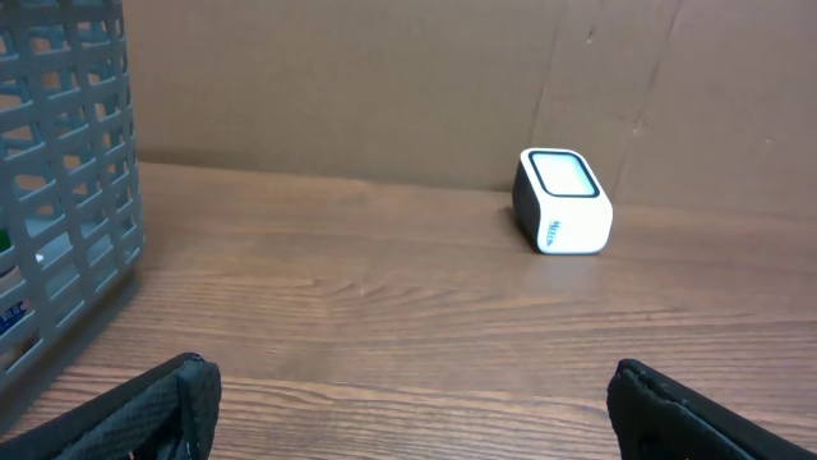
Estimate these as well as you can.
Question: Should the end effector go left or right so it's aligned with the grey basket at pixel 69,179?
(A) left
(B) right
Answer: (A)

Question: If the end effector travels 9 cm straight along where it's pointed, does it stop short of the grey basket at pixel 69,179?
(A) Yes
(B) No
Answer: (A)

